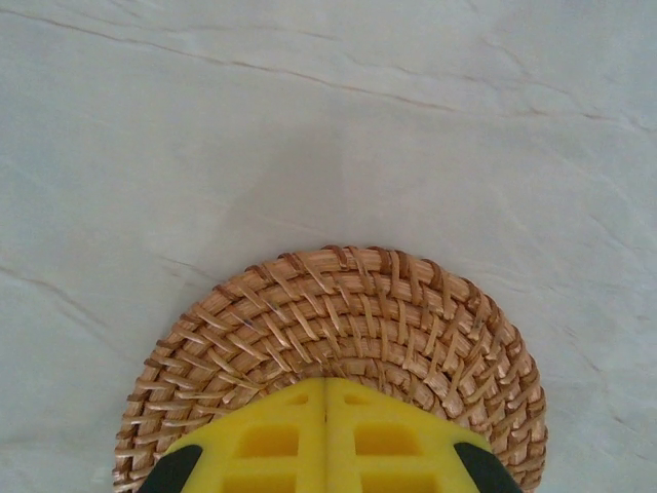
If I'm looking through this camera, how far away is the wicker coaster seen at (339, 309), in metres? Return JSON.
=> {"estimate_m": 0.087}
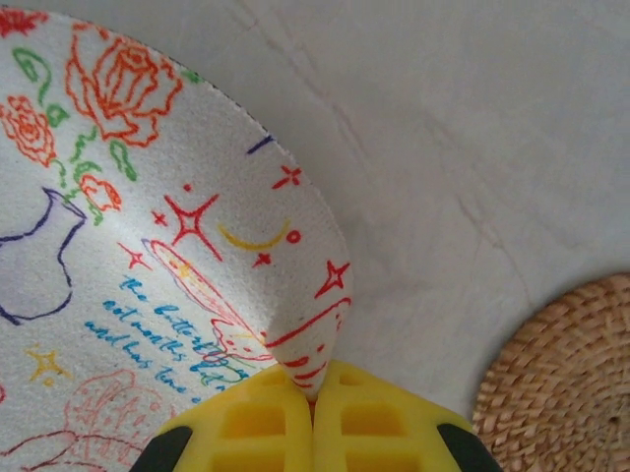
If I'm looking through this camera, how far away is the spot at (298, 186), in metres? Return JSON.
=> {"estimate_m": 0.068}
